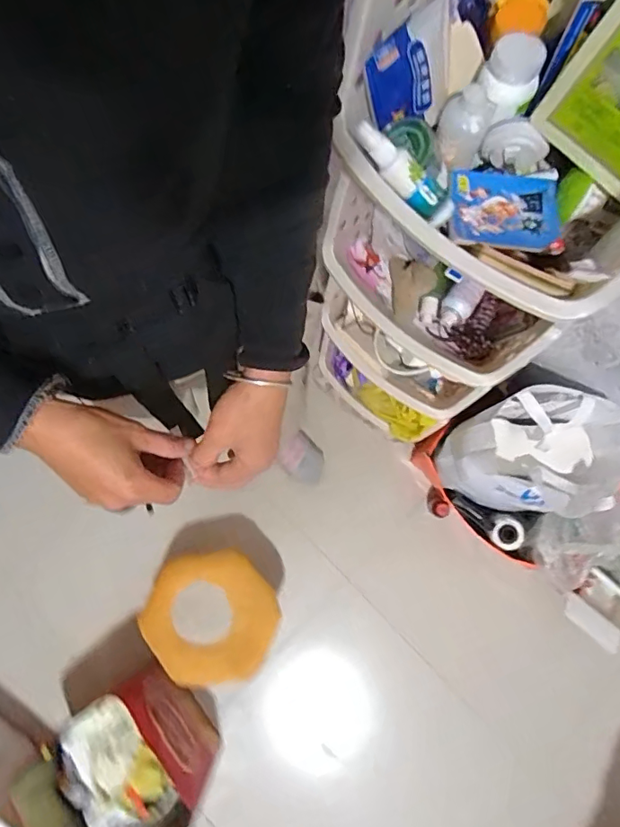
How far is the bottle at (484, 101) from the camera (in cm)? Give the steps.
Opposite edges: (540, 39), (441, 158)
True size ≈ 14.7 cm
Size in pixels = sqrt((540 - 441)^2 + (158 - 39)^2) = 155 px
Focal length ≈ 500 px
Depth = focal length * true size / size in pixels = 500 * 14.7 / 155 = 47.4 cm
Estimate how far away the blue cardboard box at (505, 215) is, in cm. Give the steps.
Opposite edges: (448, 221), (560, 221)
True size ≈ 10.9 cm
Size in pixels = 560 - 448 = 112 px
Depth = focal length * true size / size in pixels = 500 * 10.9 / 112 = 48.7 cm
